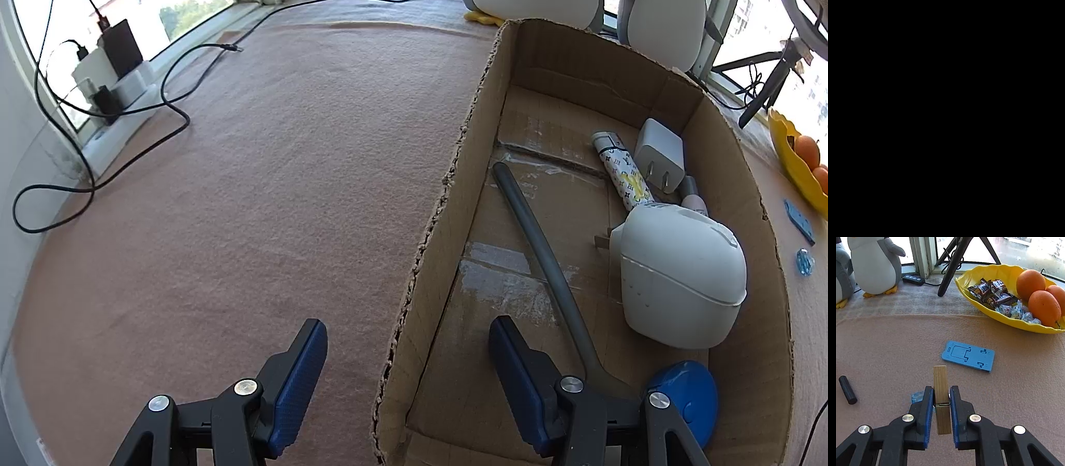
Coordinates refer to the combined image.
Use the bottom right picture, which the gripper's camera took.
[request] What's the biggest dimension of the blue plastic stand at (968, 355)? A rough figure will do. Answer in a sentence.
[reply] The true length of the blue plastic stand at (968, 355), not its pixel size, is 8 centimetres.
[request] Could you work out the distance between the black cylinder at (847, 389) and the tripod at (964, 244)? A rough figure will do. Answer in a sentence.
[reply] The tripod at (964, 244) lies at a distance from the black cylinder at (847, 389) of about 34 centimetres.
